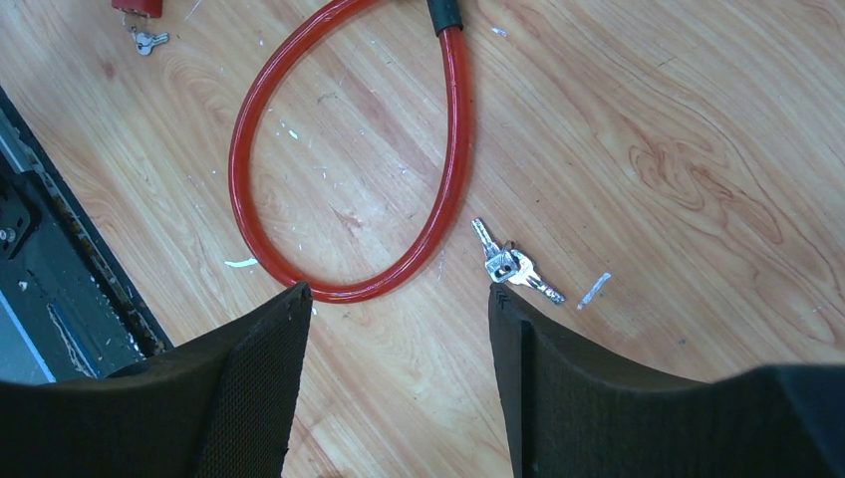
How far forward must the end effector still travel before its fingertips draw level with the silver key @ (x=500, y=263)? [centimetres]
6.9 centimetres
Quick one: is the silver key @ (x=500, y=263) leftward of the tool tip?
no
